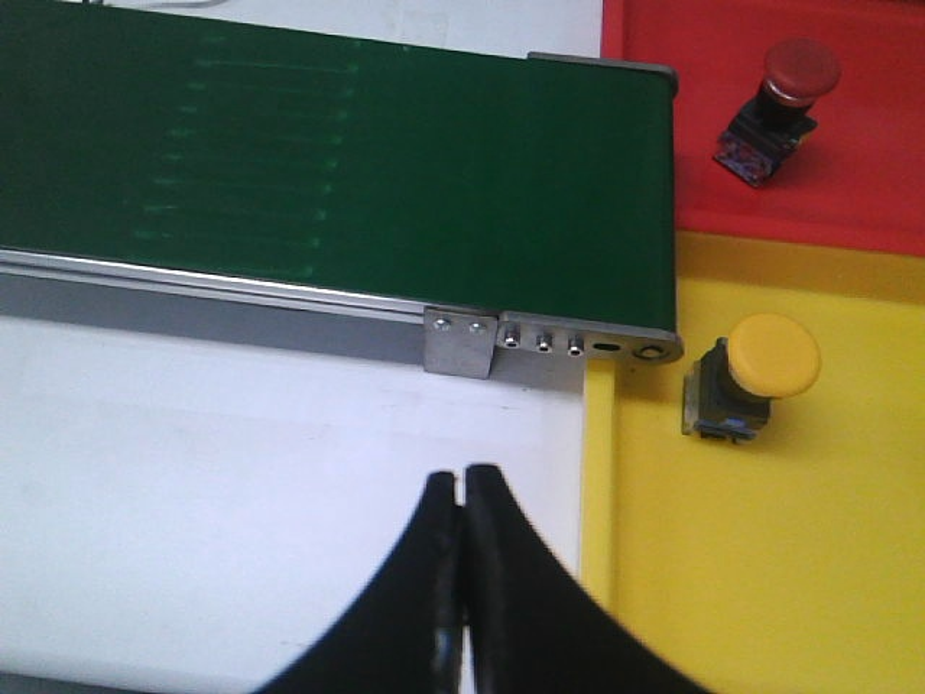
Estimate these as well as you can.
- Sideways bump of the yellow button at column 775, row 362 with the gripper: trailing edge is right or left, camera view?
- Left
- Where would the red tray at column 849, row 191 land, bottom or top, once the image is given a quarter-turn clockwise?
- Bottom
